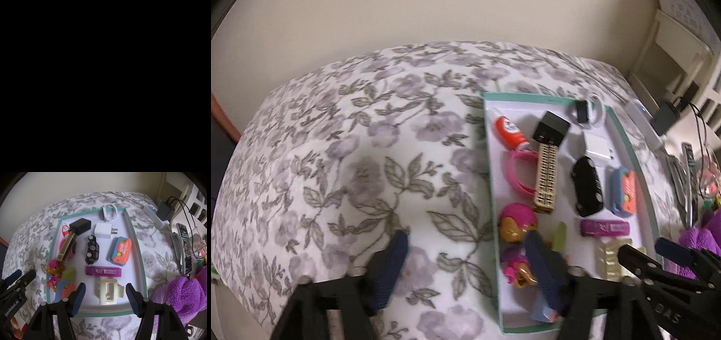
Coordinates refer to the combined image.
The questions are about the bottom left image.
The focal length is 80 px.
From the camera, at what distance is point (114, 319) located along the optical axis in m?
0.148

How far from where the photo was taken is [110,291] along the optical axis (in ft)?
0.482

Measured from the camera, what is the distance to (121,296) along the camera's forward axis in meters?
0.139

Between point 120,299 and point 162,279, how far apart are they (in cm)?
12.3

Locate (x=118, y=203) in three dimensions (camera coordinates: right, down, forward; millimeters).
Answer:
(55, -251, 263)

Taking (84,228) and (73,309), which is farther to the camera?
(84,228)

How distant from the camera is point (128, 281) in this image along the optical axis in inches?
6.73

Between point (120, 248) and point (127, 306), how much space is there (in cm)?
13.1

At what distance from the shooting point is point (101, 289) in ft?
0.463

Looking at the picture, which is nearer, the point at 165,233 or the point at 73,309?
the point at 73,309

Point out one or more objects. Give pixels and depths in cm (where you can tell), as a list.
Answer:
- white charger [103,230]: 18.5 cm
- black toy car [92,249]: 16.8 cm
- coiled white cable [109,213]
- floral bedspread [32,226]
- purple lighter [103,272]: 17.0 cm
- black charger [80,225]: 17.9 cm

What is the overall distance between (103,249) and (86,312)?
0.156 metres

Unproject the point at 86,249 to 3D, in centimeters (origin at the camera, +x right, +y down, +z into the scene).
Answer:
(-4.9, -3.6, 20.2)

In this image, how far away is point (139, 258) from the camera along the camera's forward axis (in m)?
0.164

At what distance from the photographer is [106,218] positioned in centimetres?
20.8

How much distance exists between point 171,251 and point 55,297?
0.344 m

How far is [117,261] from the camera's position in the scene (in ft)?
0.544

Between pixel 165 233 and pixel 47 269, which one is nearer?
pixel 47 269
